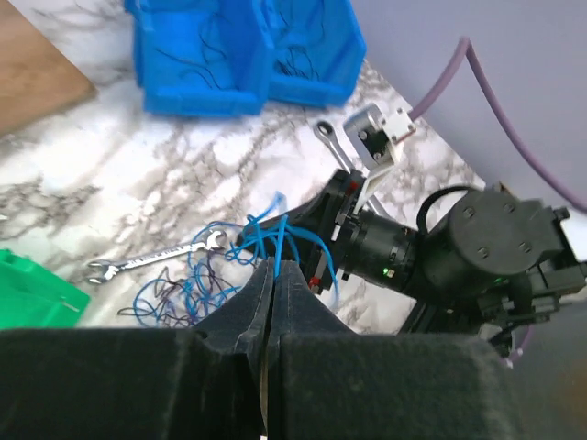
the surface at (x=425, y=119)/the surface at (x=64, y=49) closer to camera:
surface at (x=64, y=49)
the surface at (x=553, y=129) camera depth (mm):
606
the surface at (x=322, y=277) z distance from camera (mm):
301
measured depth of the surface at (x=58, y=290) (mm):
291
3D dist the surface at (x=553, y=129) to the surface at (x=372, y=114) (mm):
529
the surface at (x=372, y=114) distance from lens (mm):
253
